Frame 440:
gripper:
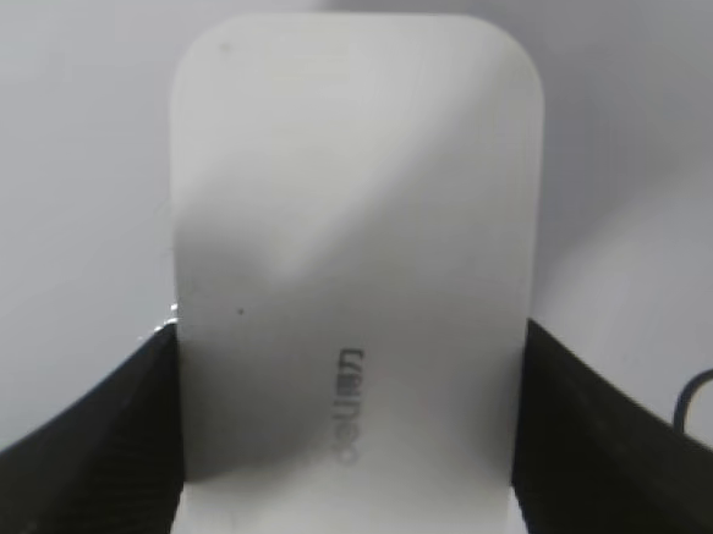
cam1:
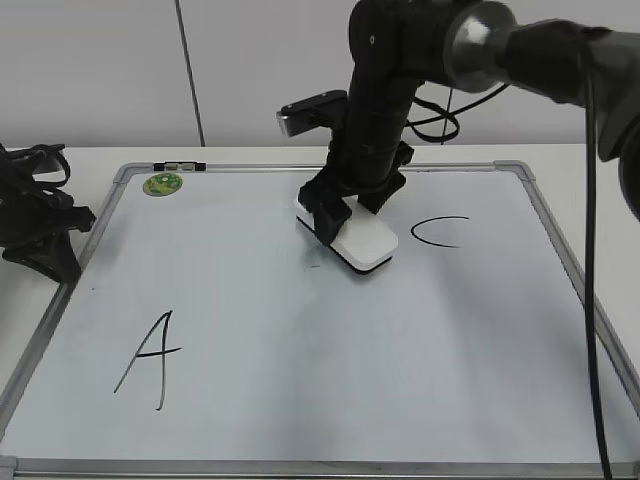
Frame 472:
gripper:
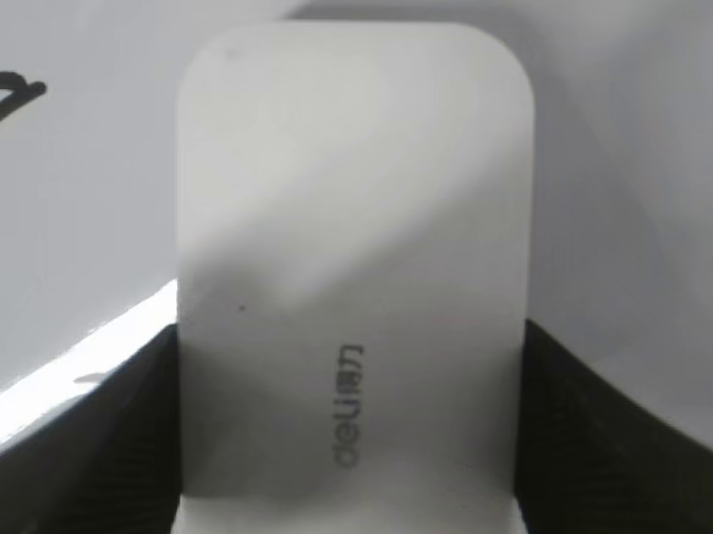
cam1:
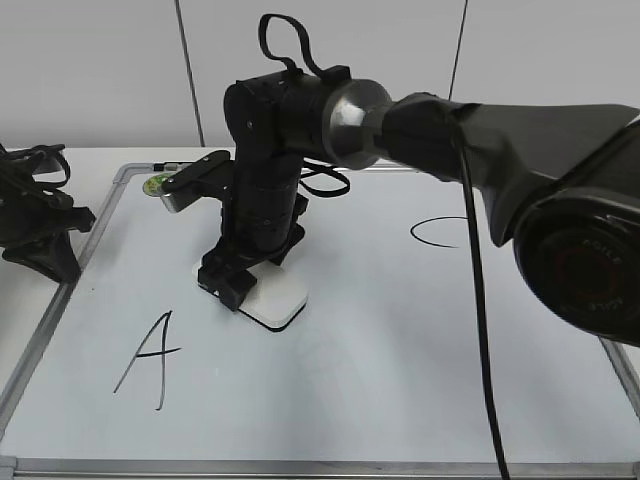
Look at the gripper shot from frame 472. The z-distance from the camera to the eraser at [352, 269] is 10 cm.
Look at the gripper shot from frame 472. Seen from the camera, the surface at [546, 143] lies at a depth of 14 cm.
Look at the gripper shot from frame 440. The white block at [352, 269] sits 10 cm from the camera.
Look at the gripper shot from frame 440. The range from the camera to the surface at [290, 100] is 10 cm.
